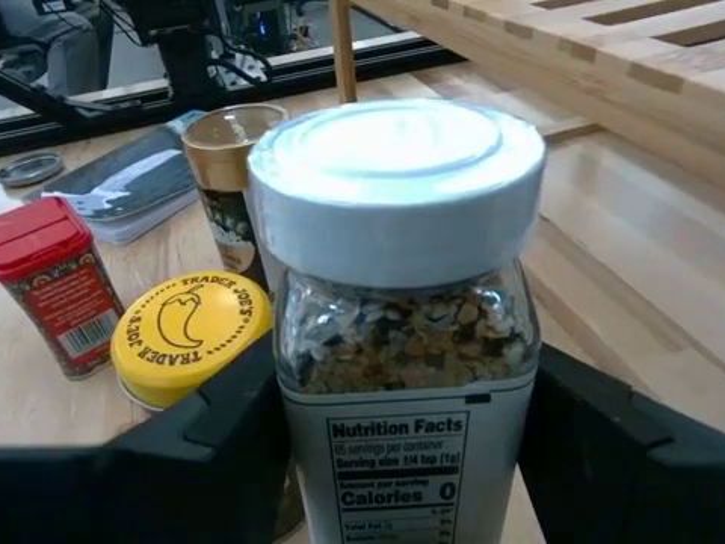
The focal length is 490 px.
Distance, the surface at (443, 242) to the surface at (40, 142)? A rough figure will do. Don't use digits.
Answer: Sixty-two centimetres
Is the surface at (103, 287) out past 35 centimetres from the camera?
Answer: No
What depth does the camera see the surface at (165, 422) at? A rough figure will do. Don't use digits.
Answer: Six centimetres
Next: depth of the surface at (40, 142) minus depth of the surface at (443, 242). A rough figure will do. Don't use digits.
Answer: Forty-eight centimetres
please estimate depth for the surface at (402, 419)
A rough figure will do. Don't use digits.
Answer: Eight centimetres
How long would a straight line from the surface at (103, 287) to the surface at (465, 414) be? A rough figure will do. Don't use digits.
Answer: Twenty-four centimetres
